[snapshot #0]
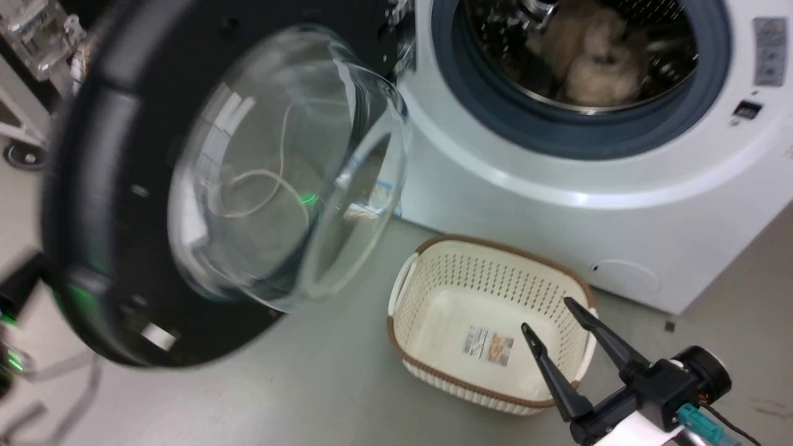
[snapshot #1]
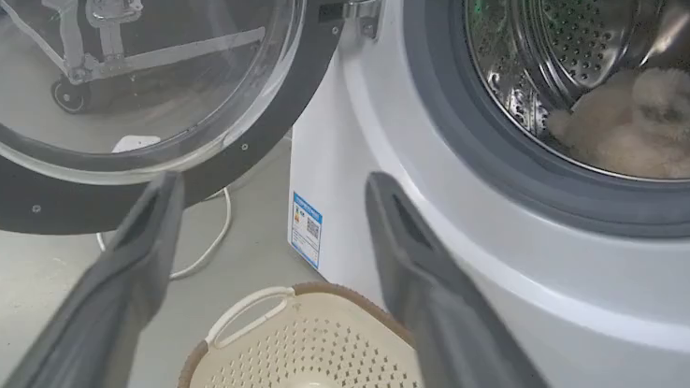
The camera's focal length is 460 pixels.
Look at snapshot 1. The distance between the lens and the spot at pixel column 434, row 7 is 44.6 centimeters.
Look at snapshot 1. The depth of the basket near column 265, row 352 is 54.4 centimeters.
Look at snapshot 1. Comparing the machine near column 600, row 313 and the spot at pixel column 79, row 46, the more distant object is the machine near column 600, row 313.
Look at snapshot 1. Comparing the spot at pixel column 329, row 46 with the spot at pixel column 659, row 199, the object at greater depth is the spot at pixel column 329, row 46.
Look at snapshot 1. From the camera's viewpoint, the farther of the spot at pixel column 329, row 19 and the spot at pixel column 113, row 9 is the spot at pixel column 329, row 19.
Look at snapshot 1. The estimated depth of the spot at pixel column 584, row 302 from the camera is 42.8 centimeters.
